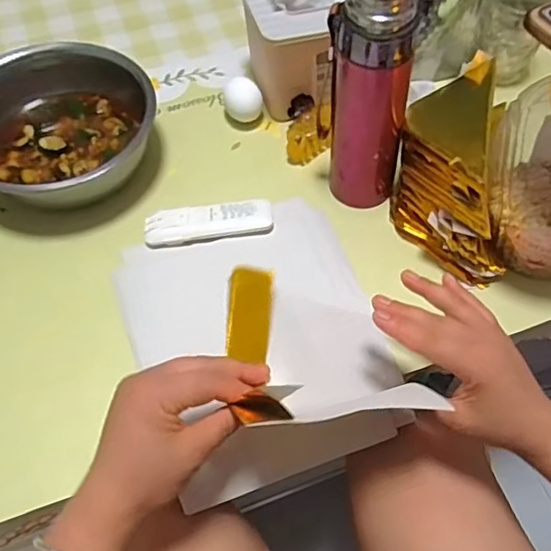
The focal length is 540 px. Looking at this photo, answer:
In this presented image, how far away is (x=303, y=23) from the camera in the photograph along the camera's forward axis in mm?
599

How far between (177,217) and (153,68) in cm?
24.7

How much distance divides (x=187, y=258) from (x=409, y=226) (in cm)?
22.3

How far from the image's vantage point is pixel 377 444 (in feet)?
1.492

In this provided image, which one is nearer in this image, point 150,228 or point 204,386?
point 204,386

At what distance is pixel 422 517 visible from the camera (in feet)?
1.435

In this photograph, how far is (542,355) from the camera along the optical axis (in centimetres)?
91.7

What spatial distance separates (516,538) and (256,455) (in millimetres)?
250

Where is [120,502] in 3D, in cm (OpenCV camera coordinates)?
(-9.3, 13.7, 32.0)

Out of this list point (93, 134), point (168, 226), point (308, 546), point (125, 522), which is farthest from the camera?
point (308, 546)

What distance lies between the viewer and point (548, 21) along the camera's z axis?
41.4 centimetres

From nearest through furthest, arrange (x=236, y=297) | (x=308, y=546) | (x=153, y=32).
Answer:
(x=236, y=297)
(x=153, y=32)
(x=308, y=546)

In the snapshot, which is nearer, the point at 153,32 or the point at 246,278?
the point at 246,278

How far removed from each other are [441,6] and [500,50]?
9.3cm

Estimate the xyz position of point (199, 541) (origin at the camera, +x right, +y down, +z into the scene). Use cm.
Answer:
(-6.2, 21.7, 42.3)

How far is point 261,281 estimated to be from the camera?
0.444m

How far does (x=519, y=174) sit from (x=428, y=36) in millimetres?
207

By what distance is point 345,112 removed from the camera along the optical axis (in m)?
0.510

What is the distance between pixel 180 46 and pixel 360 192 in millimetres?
328

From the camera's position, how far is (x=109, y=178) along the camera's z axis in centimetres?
60.9

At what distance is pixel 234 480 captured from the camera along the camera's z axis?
17.10 inches

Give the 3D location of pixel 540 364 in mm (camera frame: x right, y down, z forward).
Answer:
(473, 159, 918)

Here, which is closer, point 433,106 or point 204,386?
point 204,386
